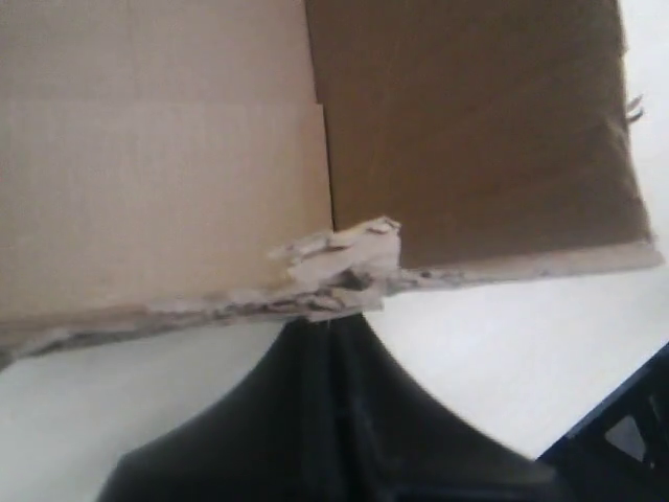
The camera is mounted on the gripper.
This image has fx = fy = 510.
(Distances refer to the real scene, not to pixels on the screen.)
how far point (623, 283) from point (555, 333)
2.8 in
If I'm looking through this camera, how far away is point (470, 343)?
12.3 in
I want to know how far point (555, 333) is from the camera.
13.2 in
